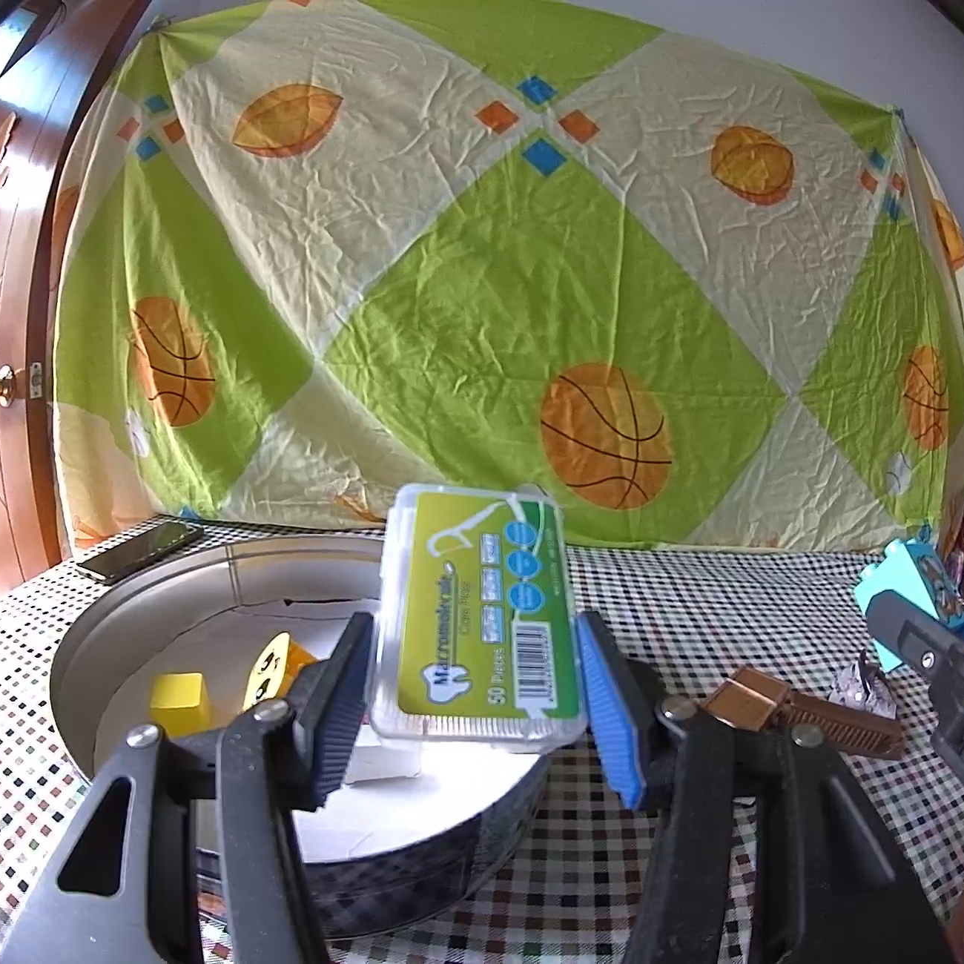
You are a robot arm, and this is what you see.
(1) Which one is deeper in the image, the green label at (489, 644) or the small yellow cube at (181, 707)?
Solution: small yellow cube
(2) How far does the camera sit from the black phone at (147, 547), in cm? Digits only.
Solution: 40.6
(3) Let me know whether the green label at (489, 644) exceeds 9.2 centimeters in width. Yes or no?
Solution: No
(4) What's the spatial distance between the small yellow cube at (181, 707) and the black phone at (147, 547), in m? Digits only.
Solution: 0.319
